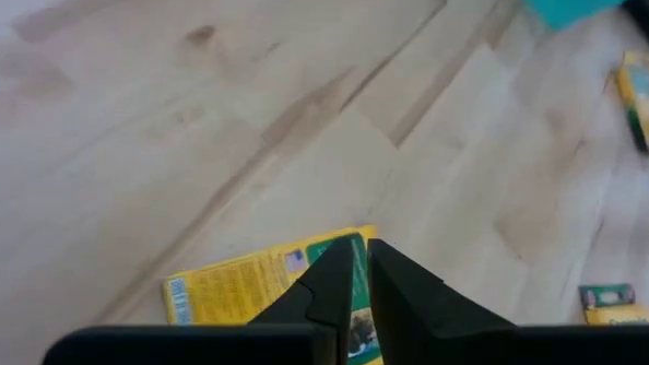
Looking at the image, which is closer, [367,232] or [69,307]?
[69,307]

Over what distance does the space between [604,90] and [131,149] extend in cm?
45.8

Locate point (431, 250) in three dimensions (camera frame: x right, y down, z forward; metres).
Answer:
(0.067, 0.043, 0.219)

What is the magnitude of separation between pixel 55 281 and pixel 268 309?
4.74 inches

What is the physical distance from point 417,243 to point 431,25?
0.581ft

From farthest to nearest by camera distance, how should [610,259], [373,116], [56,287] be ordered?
[610,259] > [373,116] > [56,287]

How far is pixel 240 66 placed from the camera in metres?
0.20

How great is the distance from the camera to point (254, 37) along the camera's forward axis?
8.19 inches

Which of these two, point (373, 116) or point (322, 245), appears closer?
point (322, 245)

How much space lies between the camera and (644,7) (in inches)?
17.41

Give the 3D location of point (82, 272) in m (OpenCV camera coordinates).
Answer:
(-0.097, 0.036, 0.141)

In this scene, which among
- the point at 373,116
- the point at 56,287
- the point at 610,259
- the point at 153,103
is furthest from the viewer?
the point at 610,259

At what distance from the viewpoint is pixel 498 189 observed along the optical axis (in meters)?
0.26

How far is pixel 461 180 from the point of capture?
0.25 metres

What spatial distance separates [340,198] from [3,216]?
0.487 ft

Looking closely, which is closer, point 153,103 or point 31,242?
point 31,242

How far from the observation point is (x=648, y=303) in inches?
12.01

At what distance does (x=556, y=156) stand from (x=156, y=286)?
32.4 centimetres

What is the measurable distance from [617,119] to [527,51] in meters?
0.14

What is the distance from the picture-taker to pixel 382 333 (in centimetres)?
8.6

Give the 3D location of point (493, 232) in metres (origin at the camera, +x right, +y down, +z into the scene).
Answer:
(0.119, 0.035, 0.247)

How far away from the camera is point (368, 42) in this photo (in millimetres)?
248

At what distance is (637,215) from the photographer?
1.107 ft
